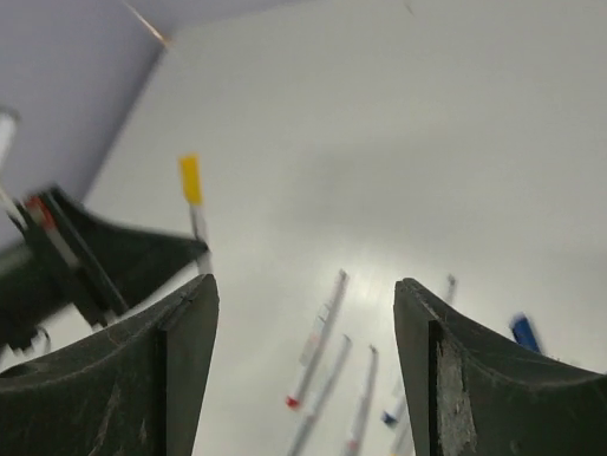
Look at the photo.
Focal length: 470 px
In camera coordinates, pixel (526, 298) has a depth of 0.362 meters.
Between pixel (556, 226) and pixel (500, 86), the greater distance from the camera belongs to pixel (500, 86).
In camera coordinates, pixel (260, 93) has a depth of 0.656 meters.
